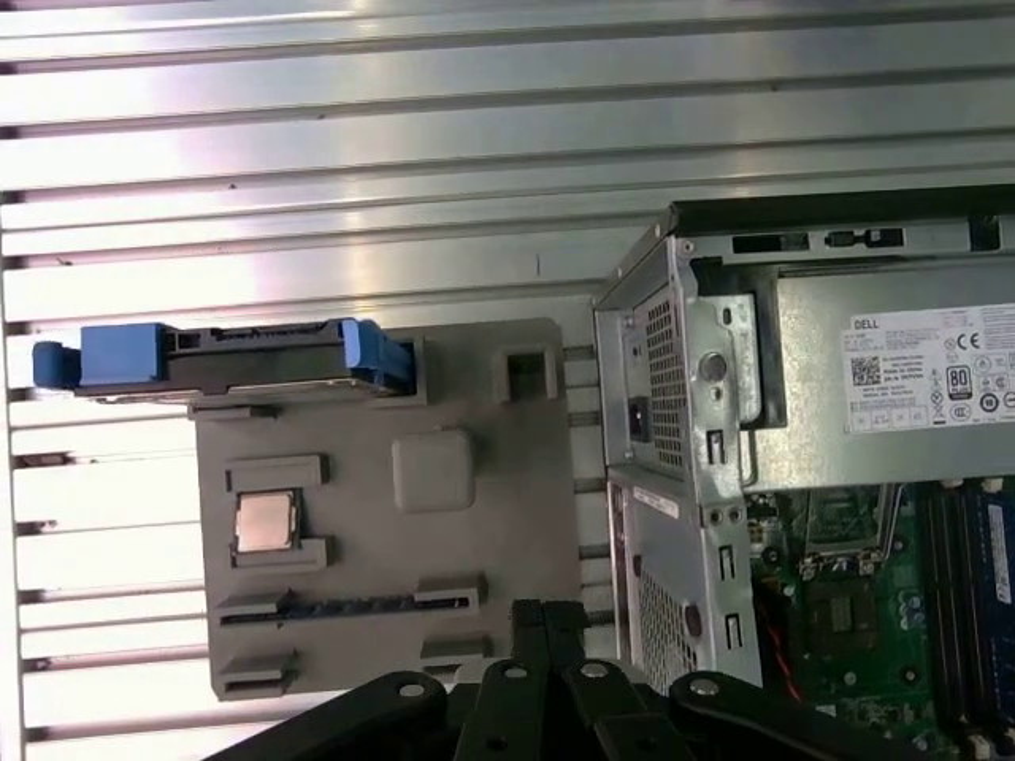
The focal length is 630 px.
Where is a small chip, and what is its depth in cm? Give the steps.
Location: (265, 516)
Endpoints: (237, 522), (295, 522)
Size in the image = 295 - 237 = 58 px
True size: about 3.3 cm
Distance = focal length * true size / size in the image = 630 * 3.3 / 58 = 35.8 cm
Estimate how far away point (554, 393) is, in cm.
33.5
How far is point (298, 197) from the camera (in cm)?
38.2
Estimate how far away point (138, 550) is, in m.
0.370
